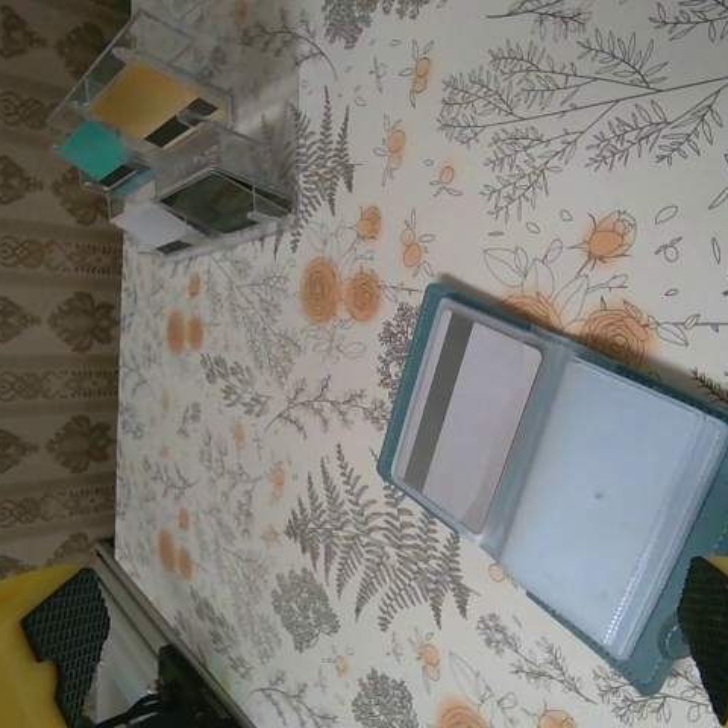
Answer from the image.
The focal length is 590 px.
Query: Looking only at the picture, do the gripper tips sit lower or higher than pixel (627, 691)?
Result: higher
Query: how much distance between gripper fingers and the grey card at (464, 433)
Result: roughly 173 mm
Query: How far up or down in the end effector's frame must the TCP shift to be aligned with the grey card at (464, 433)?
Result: 67 mm down
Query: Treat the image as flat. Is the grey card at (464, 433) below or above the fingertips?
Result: above
